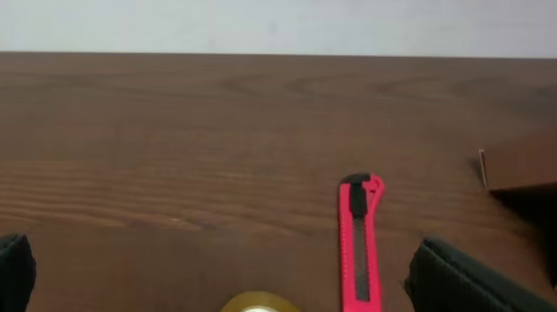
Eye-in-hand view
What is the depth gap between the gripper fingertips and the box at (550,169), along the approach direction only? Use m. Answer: About 0.162 m.
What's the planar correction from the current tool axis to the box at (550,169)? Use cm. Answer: Right: 22.8 cm, then down: 8.4 cm.
